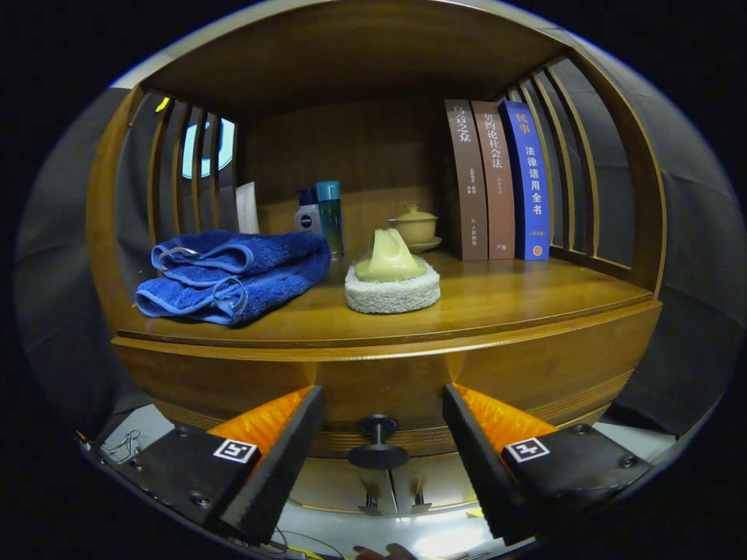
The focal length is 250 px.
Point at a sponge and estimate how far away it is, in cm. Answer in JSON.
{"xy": [395, 296], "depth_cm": 16.9}
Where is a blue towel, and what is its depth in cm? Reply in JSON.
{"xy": [236, 274], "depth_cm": 18.6}
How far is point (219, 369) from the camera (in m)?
0.127
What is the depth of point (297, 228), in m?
0.416
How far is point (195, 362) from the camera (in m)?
0.127
